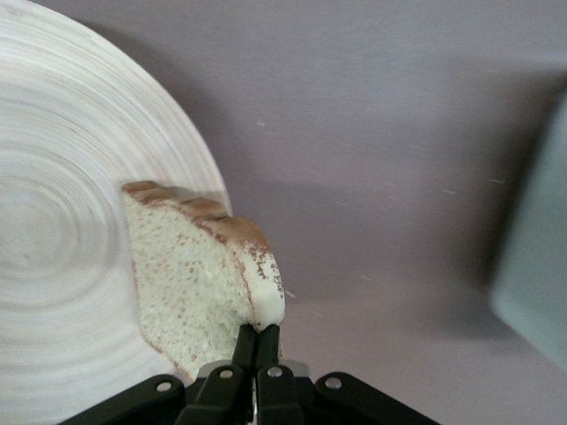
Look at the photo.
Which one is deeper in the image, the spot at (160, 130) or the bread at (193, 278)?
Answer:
the spot at (160, 130)
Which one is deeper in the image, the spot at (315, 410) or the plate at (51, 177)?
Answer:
the plate at (51, 177)
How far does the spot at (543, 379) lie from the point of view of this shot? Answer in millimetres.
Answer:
425 millimetres
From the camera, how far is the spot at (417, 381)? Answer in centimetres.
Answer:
39.0 centimetres
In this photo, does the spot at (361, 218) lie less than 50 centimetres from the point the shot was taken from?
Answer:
yes
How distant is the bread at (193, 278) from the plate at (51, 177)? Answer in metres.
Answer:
0.140 metres
